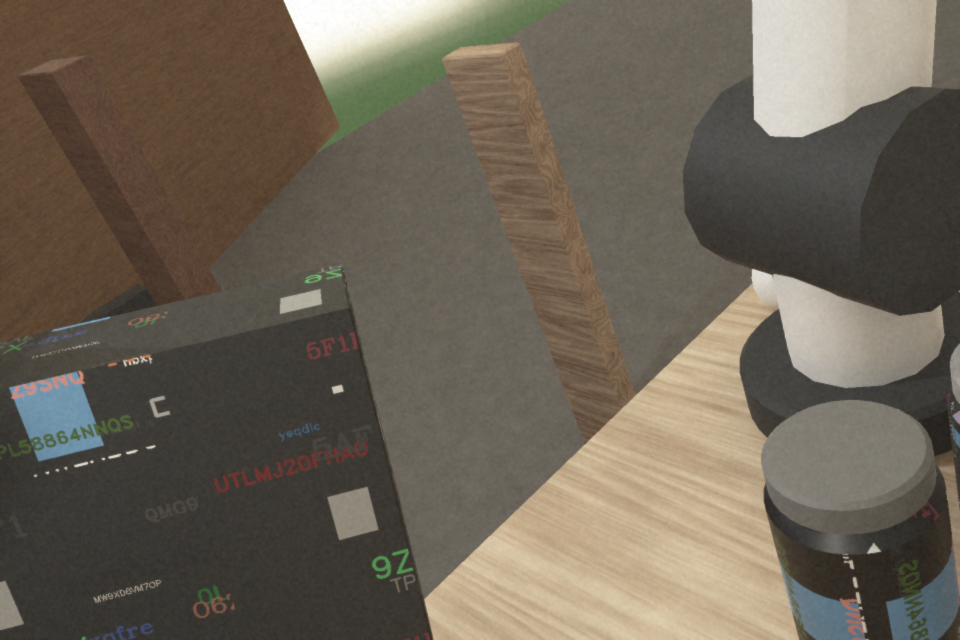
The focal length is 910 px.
As far as I can tell, the point at <559, 286> is 1.789m from the camera.
In terms of distance to the camera, between the point at <17, 330> and the point at <915, 471> the larger belongs to the point at <17, 330>.
Along the camera's viewing axis, the jar at <861, 524> is 0.301m out.
The camera is separated from the point at <160, 117> by 3.860m.
The point at <565, 444> has a depth from the camera of 2.131m.
Going straight from the jar at <861, 524> to the point at <17, 330> covers 3.219m.
The z-distance from the camera to the point at <394, 568> is 0.324m.
